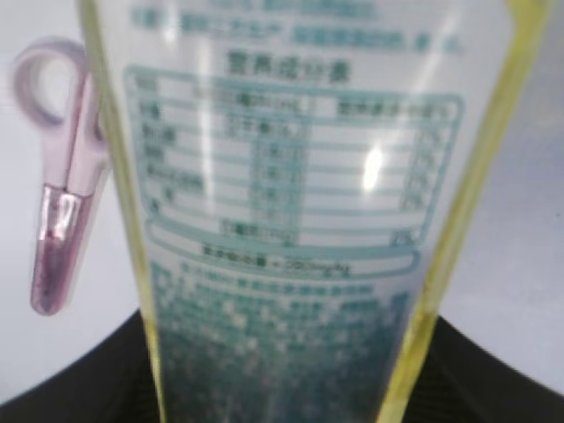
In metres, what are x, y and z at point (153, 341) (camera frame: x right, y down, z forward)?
(-0.025, 0.028, 0.083)

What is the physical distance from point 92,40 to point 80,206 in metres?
0.07

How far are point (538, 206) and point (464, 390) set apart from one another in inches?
4.82

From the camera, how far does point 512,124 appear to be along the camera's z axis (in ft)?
0.51

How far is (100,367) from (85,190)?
0.12 metres

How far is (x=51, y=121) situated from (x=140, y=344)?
0.12m

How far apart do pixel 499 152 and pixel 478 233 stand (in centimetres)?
3.4

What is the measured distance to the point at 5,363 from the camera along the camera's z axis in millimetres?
225

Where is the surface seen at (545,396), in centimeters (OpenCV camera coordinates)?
(3.9, 3.0, 6.5)

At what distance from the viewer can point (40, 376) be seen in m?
0.23

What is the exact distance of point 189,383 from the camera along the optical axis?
7.2cm

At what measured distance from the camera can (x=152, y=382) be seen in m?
0.08

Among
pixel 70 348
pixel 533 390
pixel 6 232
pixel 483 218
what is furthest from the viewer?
pixel 70 348

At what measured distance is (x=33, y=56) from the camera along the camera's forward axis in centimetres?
16.2

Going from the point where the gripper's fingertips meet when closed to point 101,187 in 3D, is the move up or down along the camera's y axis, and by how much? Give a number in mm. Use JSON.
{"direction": "up", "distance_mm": 29}

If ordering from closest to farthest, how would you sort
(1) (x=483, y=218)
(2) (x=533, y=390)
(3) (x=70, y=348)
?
(2) (x=533, y=390)
(1) (x=483, y=218)
(3) (x=70, y=348)

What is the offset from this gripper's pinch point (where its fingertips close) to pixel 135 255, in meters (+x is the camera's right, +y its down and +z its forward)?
(-0.064, 0.001, 0.071)

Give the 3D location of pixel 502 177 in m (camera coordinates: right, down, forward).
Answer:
(0.081, -0.006, 0.162)

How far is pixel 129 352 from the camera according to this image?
0.261 feet

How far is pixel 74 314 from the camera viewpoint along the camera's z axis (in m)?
0.21

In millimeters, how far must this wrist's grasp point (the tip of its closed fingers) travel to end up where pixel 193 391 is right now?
51

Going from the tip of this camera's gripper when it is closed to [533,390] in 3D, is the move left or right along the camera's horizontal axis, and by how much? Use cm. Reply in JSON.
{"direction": "right", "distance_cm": 3.9}

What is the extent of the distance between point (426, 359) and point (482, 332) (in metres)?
0.13

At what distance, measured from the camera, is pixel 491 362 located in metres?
0.08

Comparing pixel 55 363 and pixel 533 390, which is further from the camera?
pixel 55 363

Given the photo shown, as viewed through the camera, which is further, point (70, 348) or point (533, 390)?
point (70, 348)

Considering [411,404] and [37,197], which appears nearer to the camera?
[411,404]
